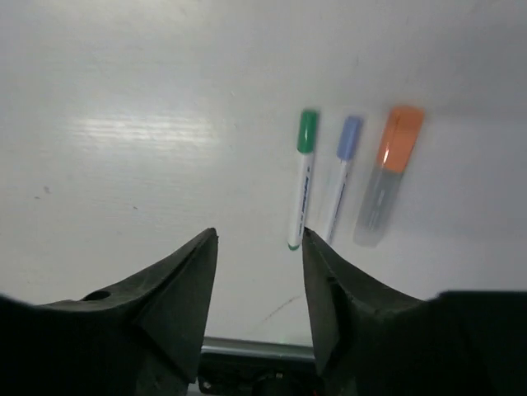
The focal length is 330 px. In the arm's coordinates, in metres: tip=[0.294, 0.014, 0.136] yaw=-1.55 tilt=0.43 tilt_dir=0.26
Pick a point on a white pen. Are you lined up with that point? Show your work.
White pen: at (332, 202)
Going straight down, the gripper lands at: (281, 151)
Offset right in the image ≈ 0.043 m
Offset up in the image ≈ -0.045 m
Image right, in the arm's axes = (cos(yaw), sin(yaw)) = (cos(-1.55), sin(-1.55)) = (0.021, -1.000)
Image up, in the arm's axes = (-sin(yaw), cos(yaw)) = (1.000, 0.021)
Move = offset right × image right + offset up × image up = 0.043 × (0.021, -1.000) + (-0.045) × (1.000, 0.021) = (-0.044, -0.044) m
New position = tip + move = (0.294, 0.014) + (-0.044, -0.044) = (0.250, -0.030) m
Distance to move = √((-0.044)² + (-0.044)²) = 0.062 m
Lined up (within 0.02 m)? 0.062 ≥ 0.02, so no
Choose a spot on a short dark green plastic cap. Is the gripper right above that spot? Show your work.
Short dark green plastic cap: at (310, 115)
Going straight down, the gripper lands at: (281, 151)
Offset right in the image ≈ 0.021 m
Offset up in the image ≈ 0.030 m
Image right, in the arm's axes = (cos(yaw), sin(yaw)) = (cos(-1.55), sin(-1.55)) = (0.021, -1.000)
Image up, in the arm's axes = (-sin(yaw), cos(yaw)) = (1.000, 0.021)
Move = offset right × image right + offset up × image up = 0.021 × (0.021, -1.000) + 0.030 × (1.000, 0.021) = (0.030, -0.020) m
New position = tip + move = (0.294, 0.014) + (0.030, -0.020) = (0.324, -0.006) m
Distance to move = √(0.030² + (-0.020)²) = 0.036 m
Lined up (within 0.02 m)? 0.036 ≥ 0.02, so no
